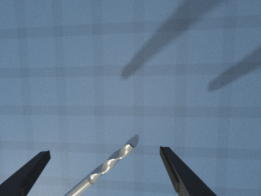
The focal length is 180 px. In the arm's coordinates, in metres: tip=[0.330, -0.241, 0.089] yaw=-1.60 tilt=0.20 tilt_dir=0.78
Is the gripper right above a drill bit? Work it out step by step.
Drill bit: at (94, 177)
Where the gripper would land: (115, 132)
Error right in the image ≈ -0.019 m
Error up in the image ≈ -0.039 m
Image right, in the arm's axes = (cos(yaw), sin(yaw)) = (cos(-1.60), sin(-1.60)) = (-0.029, -1.000)
Image up, in the arm's axes = (-sin(yaw), cos(yaw)) = (1.000, -0.029)
Move = error right × image right + error up × image up = -0.019 × (-0.029, -1.000) + (-0.039) × (1.000, -0.029) = (-0.038, 0.020) m
Goal = tip + move = (0.330, -0.241) + (-0.038, 0.020) = (0.292, -0.221) m
Distance to move = √((-0.038)² + 0.020²) = 0.043 m
Lined up (within 0.02 m)? 0.043 ≥ 0.02, so no
